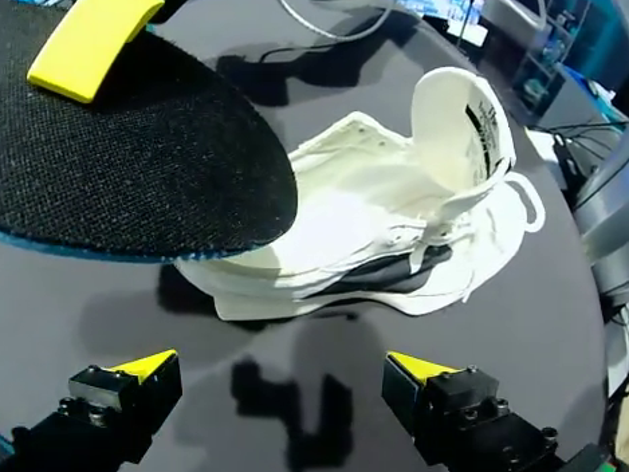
Between the spot at pixel (278,270) and the insole at (77,162), the more distant from the lens is the spot at pixel (278,270).
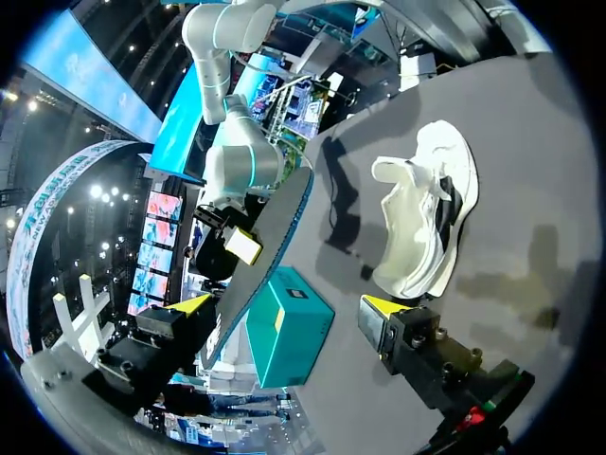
Between the spot at pixel (163,254) and the shoe at (426,218), the more distant from the lens is the spot at pixel (163,254).
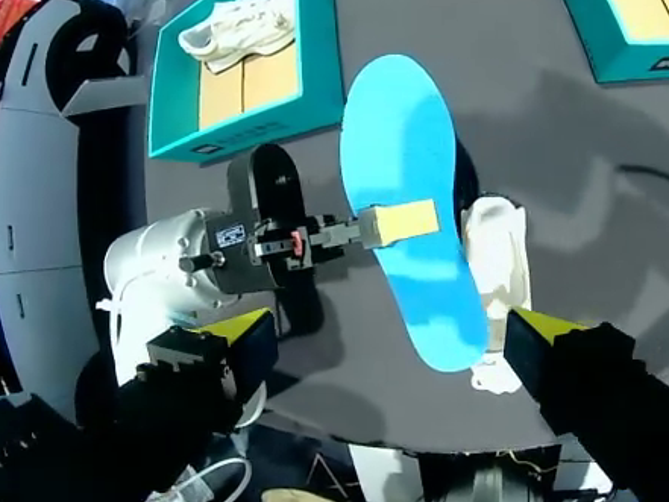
Between the insole at (407,182) and the spot at pixel (507,389), the more distant from the lens is the spot at pixel (507,389).
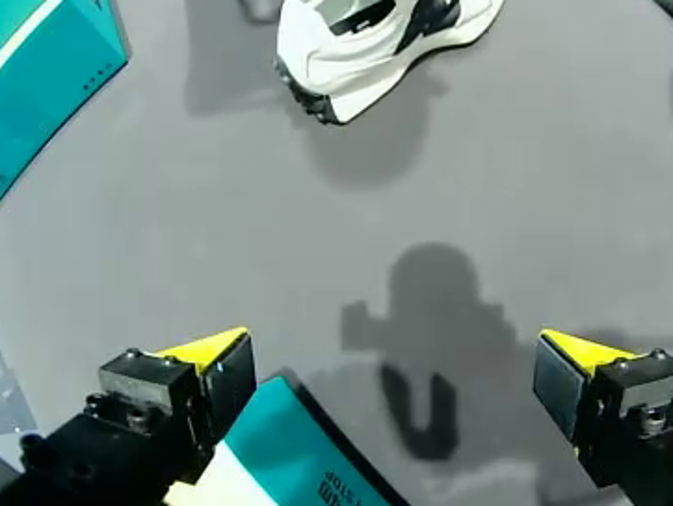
Between the spot at pixel (467,384) and the spot at pixel (199,244), the more distant from the lens is the spot at pixel (199,244).
